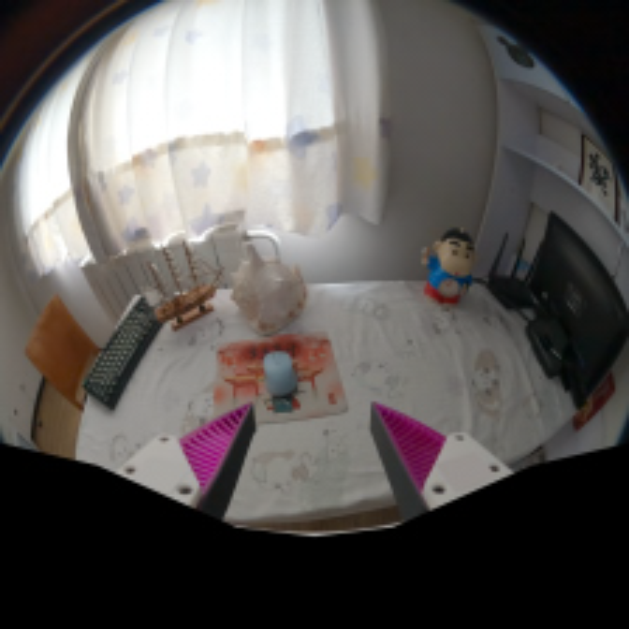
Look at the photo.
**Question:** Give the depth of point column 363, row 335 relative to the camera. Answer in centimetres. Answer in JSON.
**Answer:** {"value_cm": 57.8}

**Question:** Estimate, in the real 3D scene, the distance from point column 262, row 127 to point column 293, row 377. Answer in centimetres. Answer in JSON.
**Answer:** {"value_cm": 63.5}

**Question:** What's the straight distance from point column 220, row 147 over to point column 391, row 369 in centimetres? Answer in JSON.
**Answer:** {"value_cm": 78.7}

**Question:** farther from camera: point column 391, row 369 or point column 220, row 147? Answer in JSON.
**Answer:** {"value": "point column 220, row 147"}

